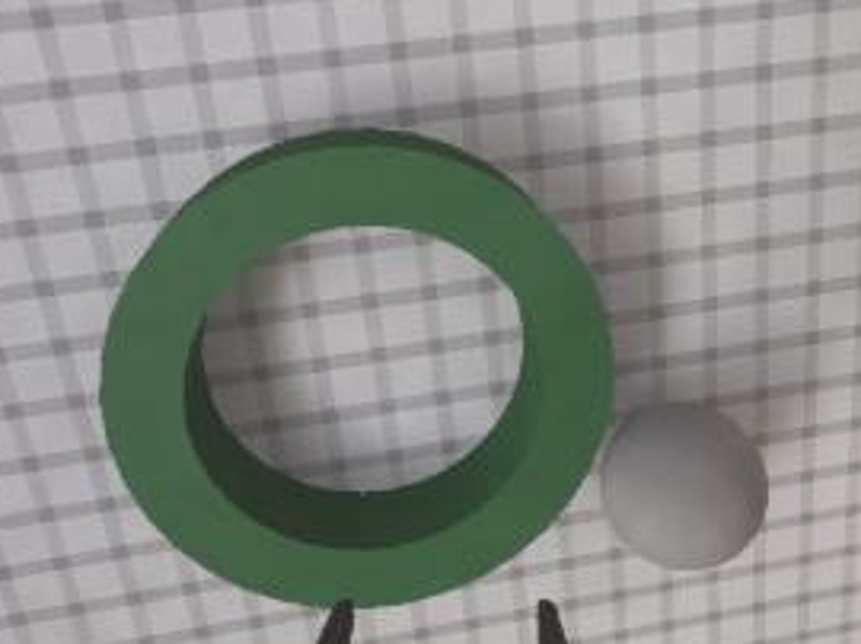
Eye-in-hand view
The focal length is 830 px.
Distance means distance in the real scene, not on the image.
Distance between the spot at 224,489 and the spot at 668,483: 97 mm
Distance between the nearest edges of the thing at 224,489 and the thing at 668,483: 6 mm
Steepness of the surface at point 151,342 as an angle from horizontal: 0°
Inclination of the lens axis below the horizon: 68°
